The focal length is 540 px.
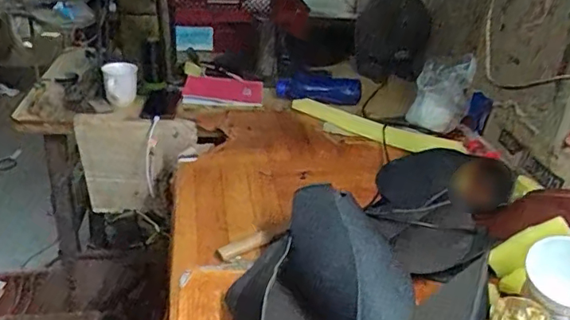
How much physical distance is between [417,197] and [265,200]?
10.87 inches

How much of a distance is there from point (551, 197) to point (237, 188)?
54.6 cm

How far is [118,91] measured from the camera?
1.326 m

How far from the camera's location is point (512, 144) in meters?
1.097

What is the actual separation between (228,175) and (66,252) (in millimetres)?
650

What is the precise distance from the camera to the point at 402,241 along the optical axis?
31.47 inches

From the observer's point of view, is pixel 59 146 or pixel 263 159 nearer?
pixel 263 159

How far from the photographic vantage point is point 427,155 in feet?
3.682

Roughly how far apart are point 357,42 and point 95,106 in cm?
115.4

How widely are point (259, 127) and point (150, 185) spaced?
285mm

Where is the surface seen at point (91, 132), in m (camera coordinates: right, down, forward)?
(-0.440, -0.063, 1.227)

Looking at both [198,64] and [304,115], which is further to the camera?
[198,64]

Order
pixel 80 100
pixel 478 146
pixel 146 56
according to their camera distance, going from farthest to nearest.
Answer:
pixel 146 56
pixel 80 100
pixel 478 146

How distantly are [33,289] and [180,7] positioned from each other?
1.122 metres

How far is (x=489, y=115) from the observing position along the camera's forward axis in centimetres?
113.3

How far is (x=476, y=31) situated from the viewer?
4.809 ft

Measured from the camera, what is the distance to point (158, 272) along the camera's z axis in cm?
130.9

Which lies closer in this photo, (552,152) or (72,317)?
(552,152)

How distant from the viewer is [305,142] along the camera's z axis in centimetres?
118.9

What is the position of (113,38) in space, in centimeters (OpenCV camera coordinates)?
(-48.0, -34.0, 150.7)

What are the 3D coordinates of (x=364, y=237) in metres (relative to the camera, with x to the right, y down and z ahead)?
(0.106, 0.104, 0.720)

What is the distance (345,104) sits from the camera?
1355 mm

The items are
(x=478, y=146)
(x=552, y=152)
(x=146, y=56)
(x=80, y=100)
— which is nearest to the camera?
(x=552, y=152)
